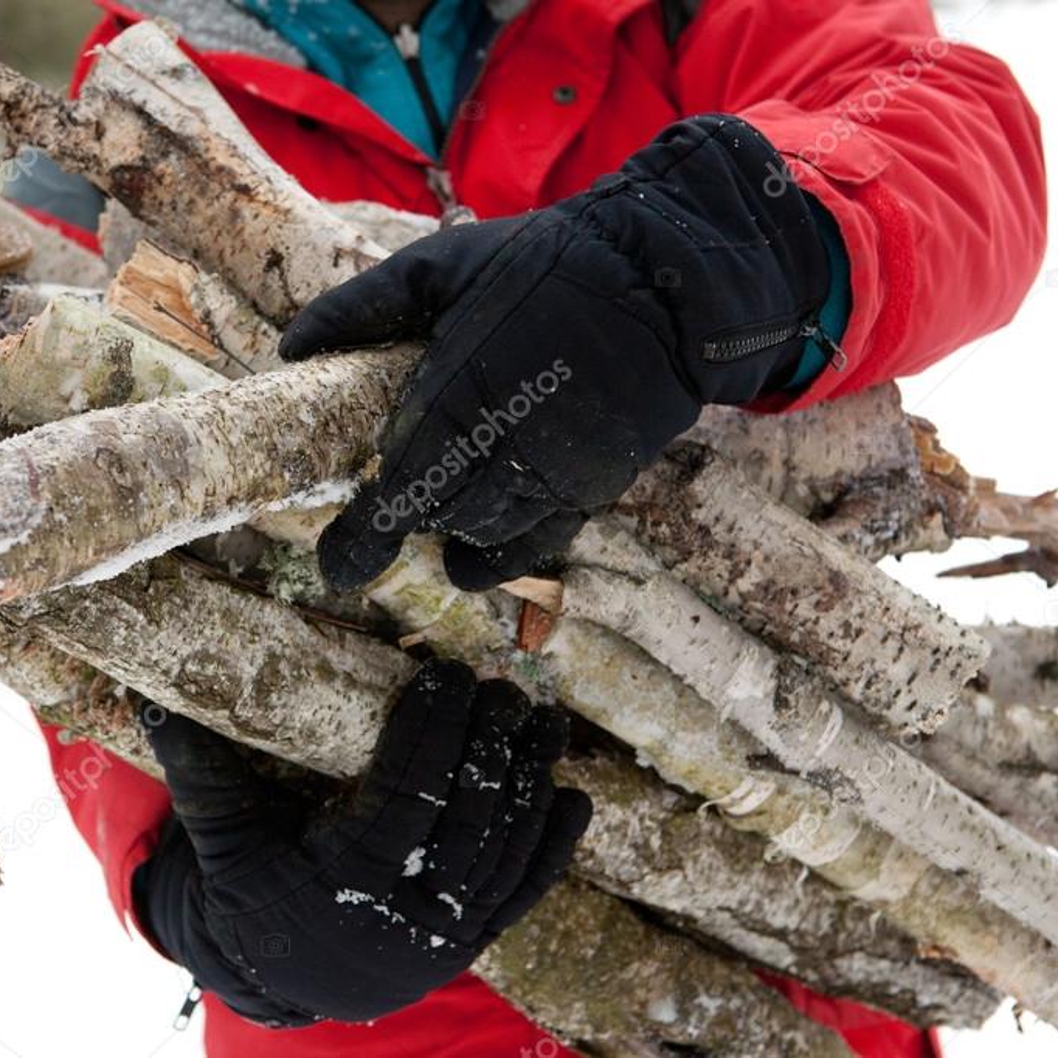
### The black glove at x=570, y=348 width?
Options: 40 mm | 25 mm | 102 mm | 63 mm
102 mm

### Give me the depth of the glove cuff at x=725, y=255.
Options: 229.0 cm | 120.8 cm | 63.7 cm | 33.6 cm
63.7 cm

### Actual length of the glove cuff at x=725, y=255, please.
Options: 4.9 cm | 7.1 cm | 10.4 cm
10.4 cm

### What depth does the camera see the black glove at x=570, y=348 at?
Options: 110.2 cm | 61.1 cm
61.1 cm

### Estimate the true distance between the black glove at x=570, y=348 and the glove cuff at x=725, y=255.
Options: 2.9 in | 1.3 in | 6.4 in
2.9 in

